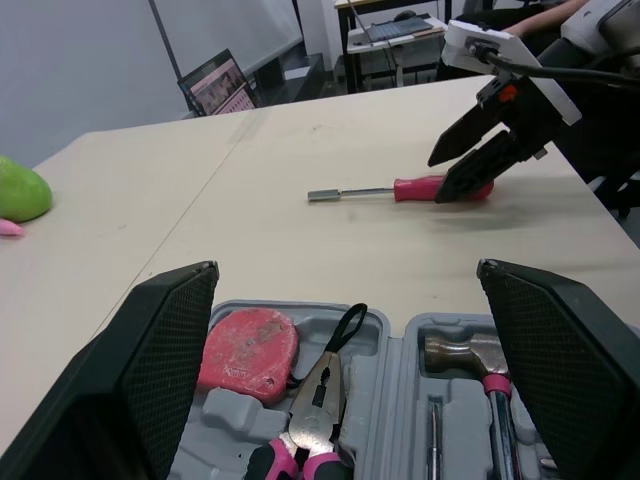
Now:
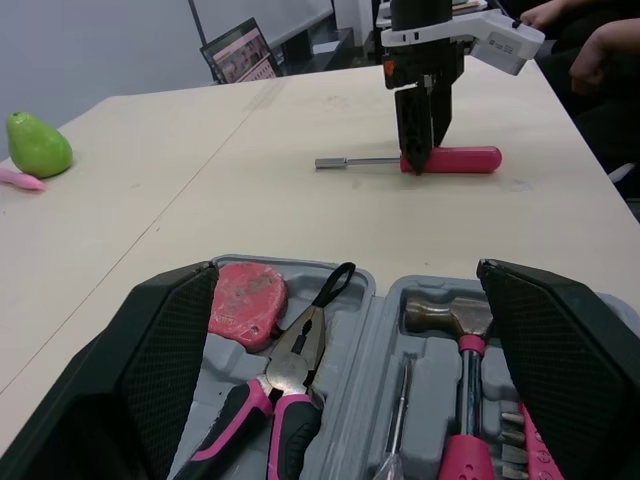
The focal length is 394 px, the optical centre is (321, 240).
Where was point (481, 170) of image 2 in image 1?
[476, 198]
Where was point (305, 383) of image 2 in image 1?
[331, 439]
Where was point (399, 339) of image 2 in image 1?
[422, 382]
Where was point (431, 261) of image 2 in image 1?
[441, 295]
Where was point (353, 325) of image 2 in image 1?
[373, 370]
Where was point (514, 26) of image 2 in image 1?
moved
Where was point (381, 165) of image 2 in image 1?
[375, 196]
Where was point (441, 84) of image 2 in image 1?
moved
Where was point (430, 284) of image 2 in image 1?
[446, 321]
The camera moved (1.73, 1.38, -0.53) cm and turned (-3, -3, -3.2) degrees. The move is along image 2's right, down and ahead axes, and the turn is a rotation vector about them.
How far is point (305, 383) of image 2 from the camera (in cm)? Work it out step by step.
Match in image 1: (331, 439)
Lens distortion: small
Corrected for the turn = (331, 439) rotated by (3, 3, 3.2) degrees = (341, 415)
Shift in x = 341 - 305 = 36 px
Pixels from centre = 341 - 321 = 20 px
Depth = (focal length * move right - pixels from centre * move ahead) / shift = (394 * 1.73 - 20 * (-0.53)) / 36 = (681.62 - (-10.6)) / 36 = 692.22 / 36 = 19.2 cm
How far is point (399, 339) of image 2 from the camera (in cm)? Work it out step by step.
Match in image 1: (422, 382)
Lens distortion: small
Corrected for the turn = (422, 382) rotated by (3, 3, 3.2) degrees = (435, 367)
Shift in x = 435 - 399 = 36 px
Pixels from centre = 435 - 321 = 114 px
Depth = (focal length * move right - pixels from centre * move ahead) / shift = (394 * 1.73 - 114 * (-0.53)) / 36 = (681.62 - (-60.42)) / 36 = 742.04 / 36 = 20.6 cm
